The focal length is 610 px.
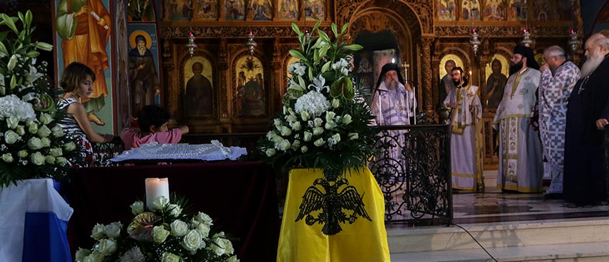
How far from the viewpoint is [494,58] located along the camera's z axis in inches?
501

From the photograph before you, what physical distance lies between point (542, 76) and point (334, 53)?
475 centimetres

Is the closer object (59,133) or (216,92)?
(59,133)

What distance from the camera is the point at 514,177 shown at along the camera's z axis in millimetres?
8875

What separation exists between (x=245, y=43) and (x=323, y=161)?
841 cm

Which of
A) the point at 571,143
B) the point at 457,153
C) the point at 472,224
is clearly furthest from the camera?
the point at 457,153

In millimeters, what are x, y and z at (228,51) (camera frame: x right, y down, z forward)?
(-1494, -1566, 12070)

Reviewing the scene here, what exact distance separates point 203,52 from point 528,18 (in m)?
6.72

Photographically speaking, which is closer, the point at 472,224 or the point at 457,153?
the point at 472,224

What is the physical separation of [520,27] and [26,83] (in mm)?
10852

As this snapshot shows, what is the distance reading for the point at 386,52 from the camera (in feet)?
41.1

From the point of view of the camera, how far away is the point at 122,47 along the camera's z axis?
9.38 metres

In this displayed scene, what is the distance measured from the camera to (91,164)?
4.94 m

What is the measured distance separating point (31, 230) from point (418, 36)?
31.7ft

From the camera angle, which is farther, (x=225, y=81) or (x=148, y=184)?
(x=225, y=81)

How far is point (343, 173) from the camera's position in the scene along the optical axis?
4.12m

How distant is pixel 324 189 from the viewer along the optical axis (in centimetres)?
414

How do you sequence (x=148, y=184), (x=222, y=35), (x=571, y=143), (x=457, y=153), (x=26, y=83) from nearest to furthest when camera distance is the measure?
(x=148, y=184) → (x=26, y=83) → (x=571, y=143) → (x=457, y=153) → (x=222, y=35)

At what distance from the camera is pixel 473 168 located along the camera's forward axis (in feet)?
31.0

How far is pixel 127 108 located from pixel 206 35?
294 centimetres

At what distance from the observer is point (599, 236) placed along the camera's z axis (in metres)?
5.72

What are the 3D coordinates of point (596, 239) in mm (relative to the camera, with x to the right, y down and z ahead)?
(2733, 1015, 5711)

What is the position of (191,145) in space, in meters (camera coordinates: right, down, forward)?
(-0.83, 0.11, 4.51)
